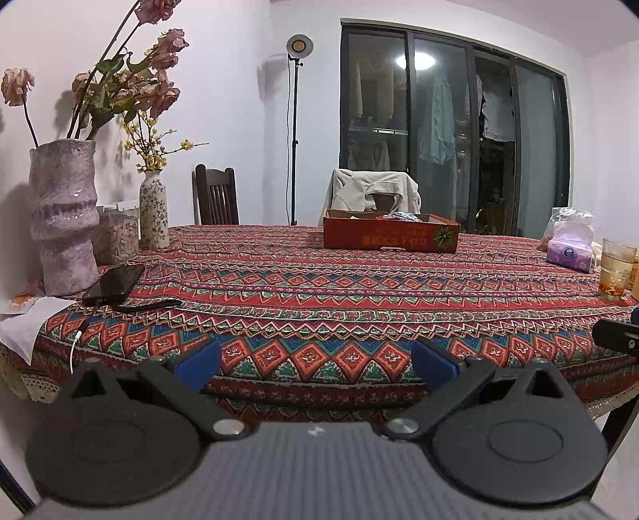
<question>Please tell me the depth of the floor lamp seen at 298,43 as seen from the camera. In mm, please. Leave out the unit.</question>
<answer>1596</answer>
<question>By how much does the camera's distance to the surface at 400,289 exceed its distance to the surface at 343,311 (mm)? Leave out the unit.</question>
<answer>75</answer>
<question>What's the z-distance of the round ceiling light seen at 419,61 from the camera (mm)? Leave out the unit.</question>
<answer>1991</answer>
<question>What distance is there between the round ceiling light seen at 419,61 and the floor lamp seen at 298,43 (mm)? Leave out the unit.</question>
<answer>1102</answer>
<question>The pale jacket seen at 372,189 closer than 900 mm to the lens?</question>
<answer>no</answer>
